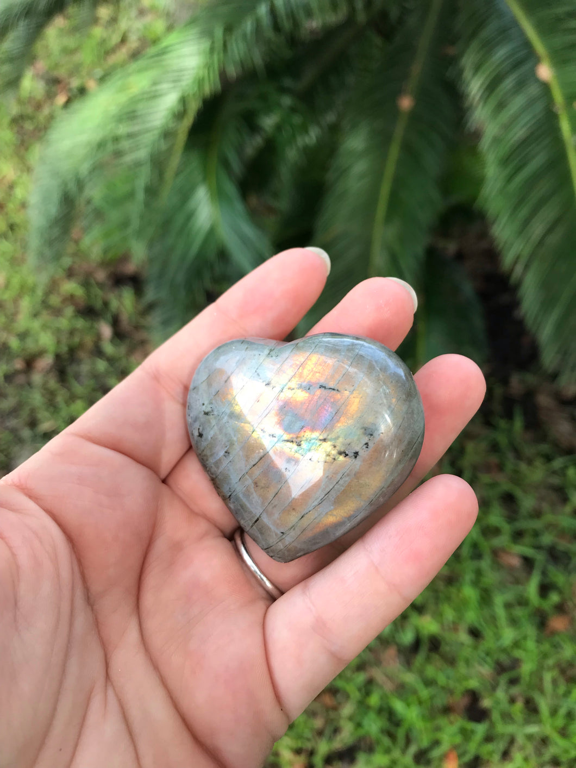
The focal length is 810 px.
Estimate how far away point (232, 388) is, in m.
0.18
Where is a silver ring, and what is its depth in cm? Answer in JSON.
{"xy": [254, 566], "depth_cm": 19.3}
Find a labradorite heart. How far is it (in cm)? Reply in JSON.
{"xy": [304, 435], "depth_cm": 17.6}
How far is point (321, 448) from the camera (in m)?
0.17
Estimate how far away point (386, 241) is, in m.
0.23
